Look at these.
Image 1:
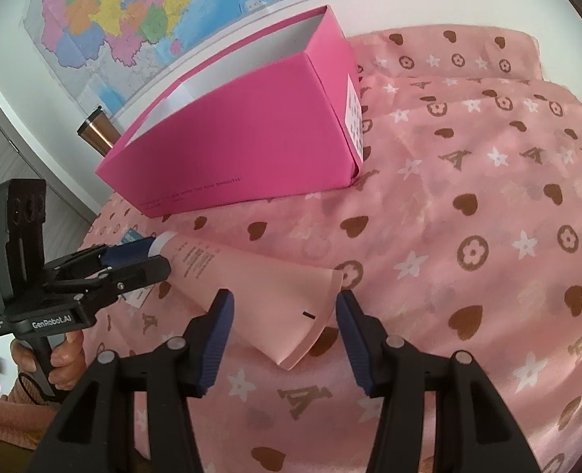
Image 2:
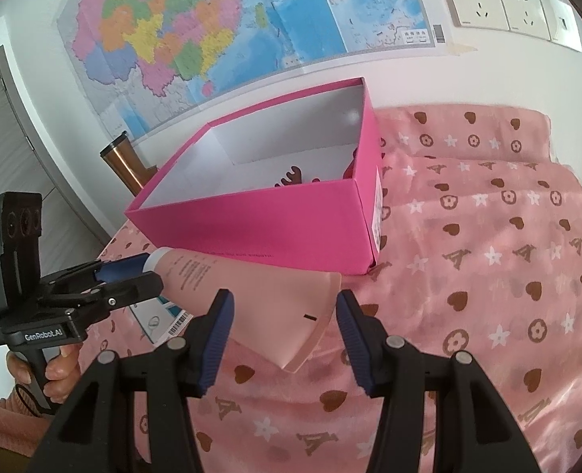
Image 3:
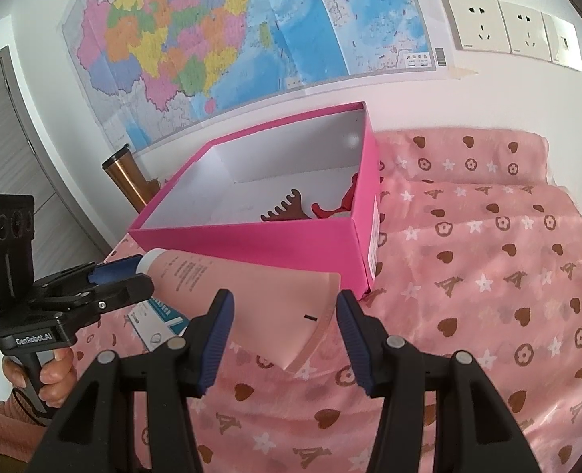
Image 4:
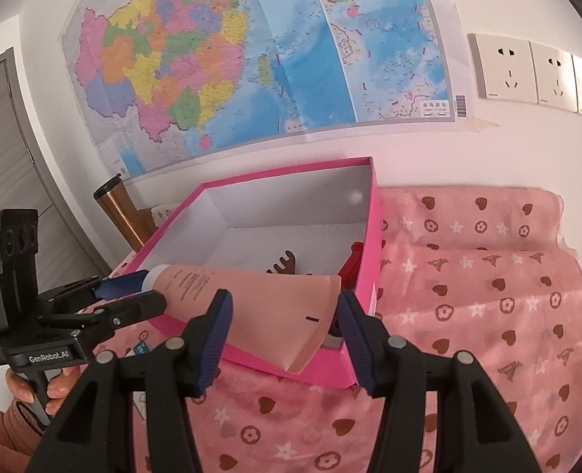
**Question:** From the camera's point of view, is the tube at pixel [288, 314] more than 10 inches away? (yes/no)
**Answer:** No

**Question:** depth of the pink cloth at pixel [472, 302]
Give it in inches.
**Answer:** 8.0 inches

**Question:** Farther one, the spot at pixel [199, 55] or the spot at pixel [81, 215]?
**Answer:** The spot at pixel [81, 215]

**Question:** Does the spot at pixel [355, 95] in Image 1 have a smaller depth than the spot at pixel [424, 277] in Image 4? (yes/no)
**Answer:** Yes

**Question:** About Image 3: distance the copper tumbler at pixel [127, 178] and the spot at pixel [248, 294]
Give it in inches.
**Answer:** 21.3 inches

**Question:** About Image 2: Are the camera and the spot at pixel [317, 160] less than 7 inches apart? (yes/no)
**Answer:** No

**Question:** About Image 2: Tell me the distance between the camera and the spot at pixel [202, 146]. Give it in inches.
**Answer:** 15.7 inches

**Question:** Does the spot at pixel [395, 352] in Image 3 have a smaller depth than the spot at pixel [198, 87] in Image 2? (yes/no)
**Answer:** Yes

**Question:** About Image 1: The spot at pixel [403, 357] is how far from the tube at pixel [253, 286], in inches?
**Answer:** 3.6 inches

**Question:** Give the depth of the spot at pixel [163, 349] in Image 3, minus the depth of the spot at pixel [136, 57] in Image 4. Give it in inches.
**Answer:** -10.0 inches

